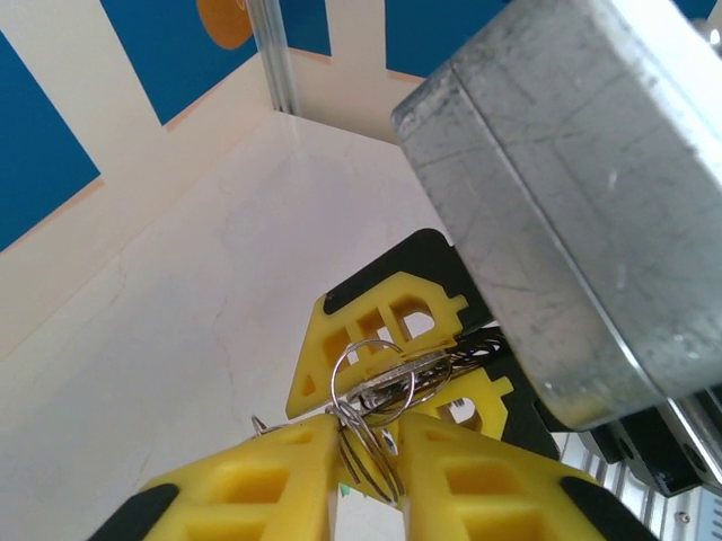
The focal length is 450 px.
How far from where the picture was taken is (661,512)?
45.3cm

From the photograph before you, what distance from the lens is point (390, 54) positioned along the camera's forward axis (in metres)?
0.739

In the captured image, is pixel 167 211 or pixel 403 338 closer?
pixel 403 338

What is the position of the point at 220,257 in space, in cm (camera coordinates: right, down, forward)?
(-22.2, -1.9, 69.8)

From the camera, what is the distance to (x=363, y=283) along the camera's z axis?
0.117 meters

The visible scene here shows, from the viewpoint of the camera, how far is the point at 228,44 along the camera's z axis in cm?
76.1

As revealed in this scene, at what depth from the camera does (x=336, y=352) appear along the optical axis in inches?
4.90

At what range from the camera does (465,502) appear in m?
0.060

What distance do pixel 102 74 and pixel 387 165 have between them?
0.456m

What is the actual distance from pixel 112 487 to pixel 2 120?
0.444 m

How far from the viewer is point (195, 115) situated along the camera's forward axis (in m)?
0.754

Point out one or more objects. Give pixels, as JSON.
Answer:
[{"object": "keyring", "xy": [378, 381]}]

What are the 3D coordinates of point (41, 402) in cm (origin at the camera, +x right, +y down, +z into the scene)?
(-41.6, 17.3, 57.0)

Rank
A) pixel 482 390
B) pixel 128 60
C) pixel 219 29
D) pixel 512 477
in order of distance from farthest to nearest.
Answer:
pixel 219 29, pixel 128 60, pixel 482 390, pixel 512 477

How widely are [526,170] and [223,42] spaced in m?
0.843

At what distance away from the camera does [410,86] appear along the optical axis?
764 mm

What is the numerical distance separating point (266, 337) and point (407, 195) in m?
0.335

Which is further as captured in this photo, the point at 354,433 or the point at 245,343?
the point at 245,343
